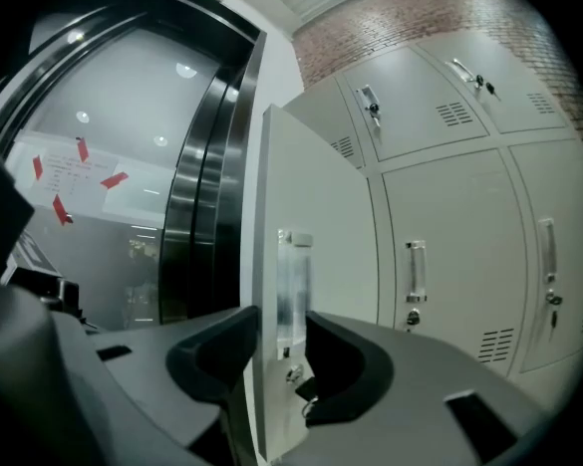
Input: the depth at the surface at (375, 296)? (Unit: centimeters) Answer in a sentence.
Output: From the lens, the surface at (375, 296) is about 24.4 centimeters away.
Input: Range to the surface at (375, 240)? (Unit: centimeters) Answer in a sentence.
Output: The distance between the lens and the surface at (375, 240) is 27.0 centimeters.
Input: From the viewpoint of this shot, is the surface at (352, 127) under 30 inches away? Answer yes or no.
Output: Yes
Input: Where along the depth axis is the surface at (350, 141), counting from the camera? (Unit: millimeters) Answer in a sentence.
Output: The depth of the surface at (350, 141) is 332 millimeters.
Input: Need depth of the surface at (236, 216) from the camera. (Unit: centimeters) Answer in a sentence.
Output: The surface at (236, 216) appears at a camera distance of 38.7 centimeters.
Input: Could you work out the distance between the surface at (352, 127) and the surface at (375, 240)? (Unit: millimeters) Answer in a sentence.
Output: Taking depth into account, the surface at (352, 127) and the surface at (375, 240) are 293 millimeters apart.
